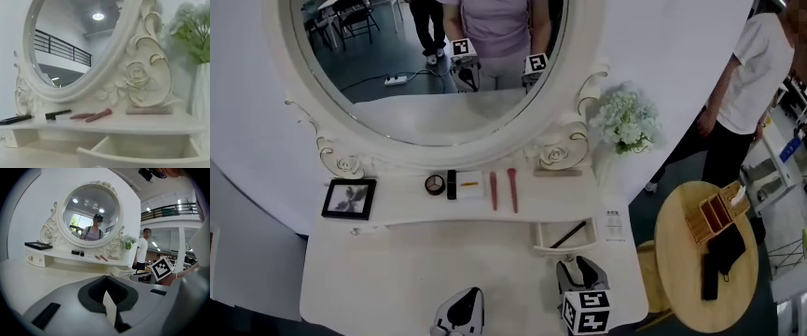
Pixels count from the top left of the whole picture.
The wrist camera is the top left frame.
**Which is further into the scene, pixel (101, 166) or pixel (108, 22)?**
pixel (108, 22)

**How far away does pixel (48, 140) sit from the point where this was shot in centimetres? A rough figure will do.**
~40 cm

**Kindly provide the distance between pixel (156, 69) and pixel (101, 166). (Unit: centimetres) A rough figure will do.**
~25 cm

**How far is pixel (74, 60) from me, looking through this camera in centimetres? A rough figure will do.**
~504 cm

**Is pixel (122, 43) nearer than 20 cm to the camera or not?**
no

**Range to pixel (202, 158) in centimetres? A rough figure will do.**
~7 cm

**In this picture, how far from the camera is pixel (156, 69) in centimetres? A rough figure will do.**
~27 cm

